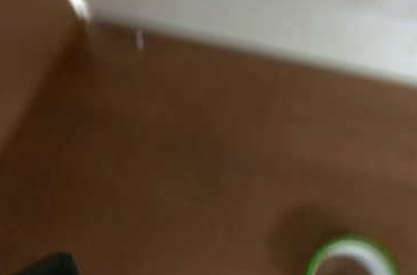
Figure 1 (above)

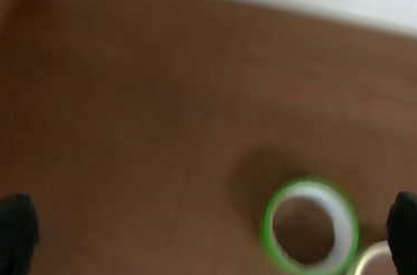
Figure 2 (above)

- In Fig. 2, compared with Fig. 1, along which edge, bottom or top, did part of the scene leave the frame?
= top
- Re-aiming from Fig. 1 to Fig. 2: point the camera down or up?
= down
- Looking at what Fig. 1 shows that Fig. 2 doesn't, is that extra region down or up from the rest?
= up
